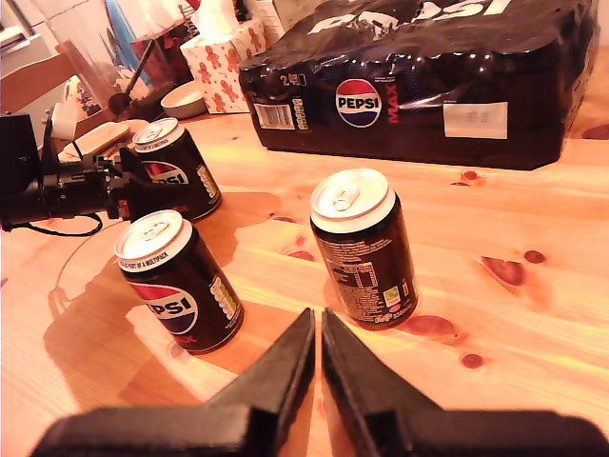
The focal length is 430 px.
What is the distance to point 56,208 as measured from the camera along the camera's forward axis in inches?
17.42

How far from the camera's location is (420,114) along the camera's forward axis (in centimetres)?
44.9

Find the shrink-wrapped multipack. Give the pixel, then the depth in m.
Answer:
(419, 81), 0.430 m

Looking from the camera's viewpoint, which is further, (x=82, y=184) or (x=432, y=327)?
(x=82, y=184)

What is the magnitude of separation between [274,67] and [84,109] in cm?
86.8

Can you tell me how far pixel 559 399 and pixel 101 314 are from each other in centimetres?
41.5

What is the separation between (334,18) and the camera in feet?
1.952

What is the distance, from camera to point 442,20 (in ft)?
1.562

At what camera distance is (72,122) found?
0.439 m

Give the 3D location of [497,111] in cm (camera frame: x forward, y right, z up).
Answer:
(40.2, 17.3, 11.1)

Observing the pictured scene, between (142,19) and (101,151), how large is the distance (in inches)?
13.77

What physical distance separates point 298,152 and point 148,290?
32.7 centimetres

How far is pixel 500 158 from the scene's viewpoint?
1.413ft

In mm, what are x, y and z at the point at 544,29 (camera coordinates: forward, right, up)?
(386, 209, 180)

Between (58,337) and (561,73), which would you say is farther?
(58,337)

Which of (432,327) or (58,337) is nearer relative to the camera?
(432,327)

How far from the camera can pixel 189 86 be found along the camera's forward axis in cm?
85.8

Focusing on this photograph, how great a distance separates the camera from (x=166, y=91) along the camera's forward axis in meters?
0.867
